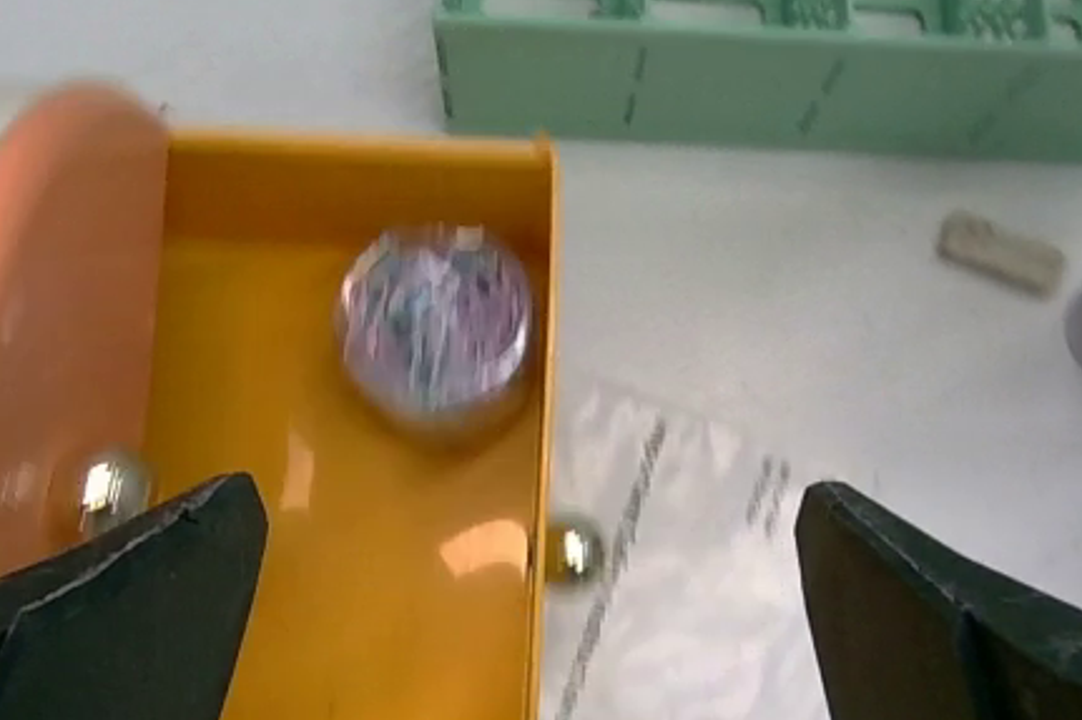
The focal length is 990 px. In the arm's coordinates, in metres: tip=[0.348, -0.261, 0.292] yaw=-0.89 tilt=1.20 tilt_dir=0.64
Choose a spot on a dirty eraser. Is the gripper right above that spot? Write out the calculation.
Dirty eraser: at (1023, 262)
Where the gripper would land: (503, 607)
Gap right in the image ≈ 0.237 m
Gap up in the image ≈ 0.165 m
Image right, in the arm's axes = (cos(yaw), sin(yaw)) = (cos(-0.89), sin(-0.89)) = (0.629, -0.777)
Image up, in the arm's axes = (-sin(yaw), cos(yaw)) = (0.777, 0.629)
Move = gap right · image right + gap up · image up = 0.237 · (0.629, -0.777) + 0.165 · (0.777, 0.629) = (0.277, -0.080) m
New position = tip + move = (0.348, -0.261) + (0.277, -0.080) = (0.625, -0.341) m
Distance to move = √(0.277² + (-0.080)²) = 0.288 m
Lined up (within 0.02 m)? 0.288 ≥ 0.02, so no
